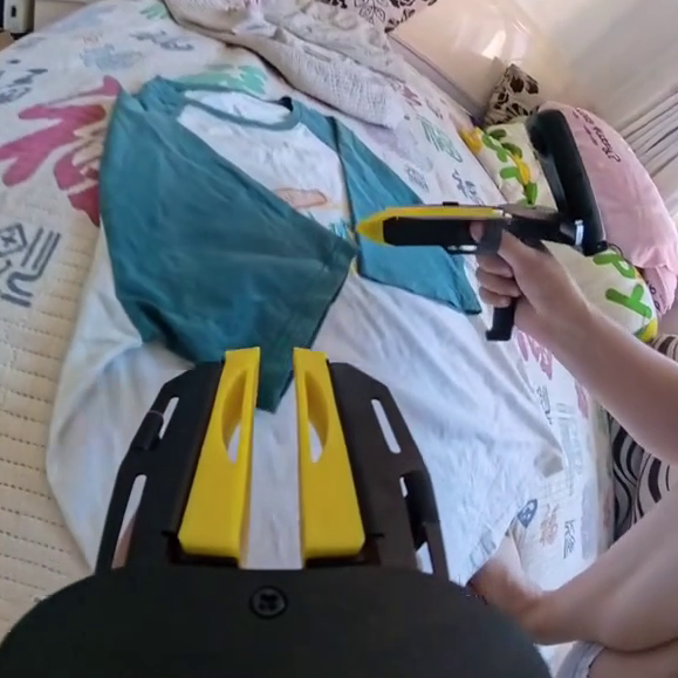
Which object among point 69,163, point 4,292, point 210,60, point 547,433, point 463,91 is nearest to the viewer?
point 4,292

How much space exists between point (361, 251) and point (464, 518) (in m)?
0.284

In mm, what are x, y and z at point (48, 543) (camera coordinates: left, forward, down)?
(141, 100, 106)

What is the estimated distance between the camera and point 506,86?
110.8cm

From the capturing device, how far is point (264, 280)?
23.8cm

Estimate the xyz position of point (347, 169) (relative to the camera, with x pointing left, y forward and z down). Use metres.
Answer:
(-0.016, 0.377, -0.209)

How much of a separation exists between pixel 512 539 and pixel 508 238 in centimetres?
35.3

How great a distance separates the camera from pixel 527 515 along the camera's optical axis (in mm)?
368

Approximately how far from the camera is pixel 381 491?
0.072 metres

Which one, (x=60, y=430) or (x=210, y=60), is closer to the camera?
(x=60, y=430)

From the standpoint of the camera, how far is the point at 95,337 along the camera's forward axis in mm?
155

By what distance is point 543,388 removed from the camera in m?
0.481

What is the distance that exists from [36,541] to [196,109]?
1.275 ft

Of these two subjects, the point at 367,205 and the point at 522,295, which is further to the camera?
the point at 367,205

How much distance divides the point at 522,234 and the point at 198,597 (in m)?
0.259

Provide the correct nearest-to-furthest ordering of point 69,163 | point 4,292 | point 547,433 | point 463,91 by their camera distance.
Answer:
point 4,292 < point 69,163 < point 547,433 < point 463,91

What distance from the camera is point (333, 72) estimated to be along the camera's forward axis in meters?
0.425

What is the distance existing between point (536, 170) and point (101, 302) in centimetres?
119.5

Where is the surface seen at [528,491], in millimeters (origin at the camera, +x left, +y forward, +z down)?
(-262, 378, 198)

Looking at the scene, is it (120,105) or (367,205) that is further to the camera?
(367,205)

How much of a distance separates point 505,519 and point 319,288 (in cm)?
34.6

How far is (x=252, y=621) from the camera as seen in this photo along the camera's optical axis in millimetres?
40

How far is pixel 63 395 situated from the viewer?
13.4cm
